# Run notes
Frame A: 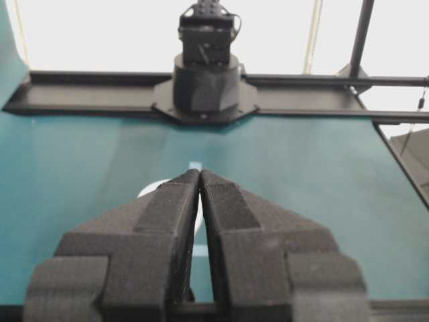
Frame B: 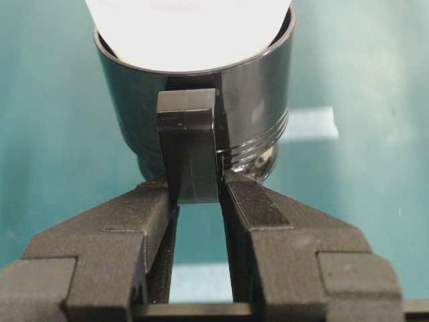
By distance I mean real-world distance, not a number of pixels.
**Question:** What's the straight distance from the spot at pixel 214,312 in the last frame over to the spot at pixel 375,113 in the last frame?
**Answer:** roughly 7.8 inches

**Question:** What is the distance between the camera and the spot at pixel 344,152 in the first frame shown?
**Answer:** roughly 27.2 inches

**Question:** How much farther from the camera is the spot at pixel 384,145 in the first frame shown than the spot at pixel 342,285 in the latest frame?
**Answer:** 25.2 inches

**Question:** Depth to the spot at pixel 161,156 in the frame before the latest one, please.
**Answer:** roughly 26.6 inches

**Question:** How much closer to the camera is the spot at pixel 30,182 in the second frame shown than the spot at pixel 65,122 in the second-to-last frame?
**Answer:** 20.5 inches

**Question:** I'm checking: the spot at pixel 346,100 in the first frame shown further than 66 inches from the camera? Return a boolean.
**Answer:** false

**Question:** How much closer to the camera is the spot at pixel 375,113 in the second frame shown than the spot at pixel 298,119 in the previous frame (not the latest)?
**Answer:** 21.5 inches

